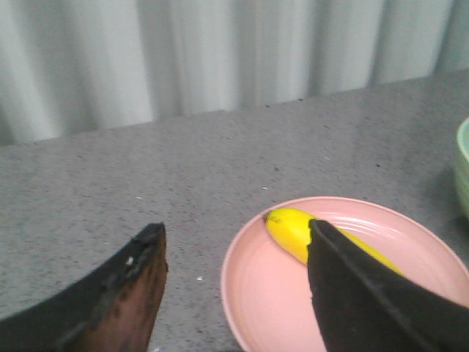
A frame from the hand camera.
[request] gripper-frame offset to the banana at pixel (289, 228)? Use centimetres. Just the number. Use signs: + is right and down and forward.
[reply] [5.3, 10.1, 18.9]
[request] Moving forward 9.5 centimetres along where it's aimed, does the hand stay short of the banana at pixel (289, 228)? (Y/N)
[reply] Y
